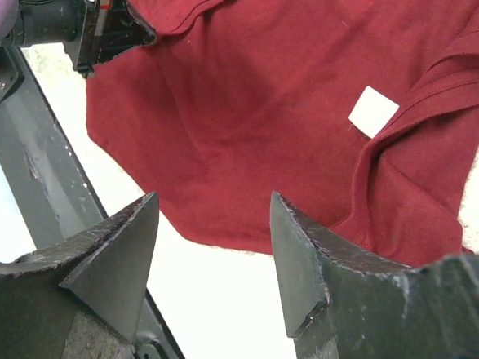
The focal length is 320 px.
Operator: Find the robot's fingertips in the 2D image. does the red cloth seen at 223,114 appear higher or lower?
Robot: Higher
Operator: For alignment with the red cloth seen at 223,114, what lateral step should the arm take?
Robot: Right: 0.4 cm
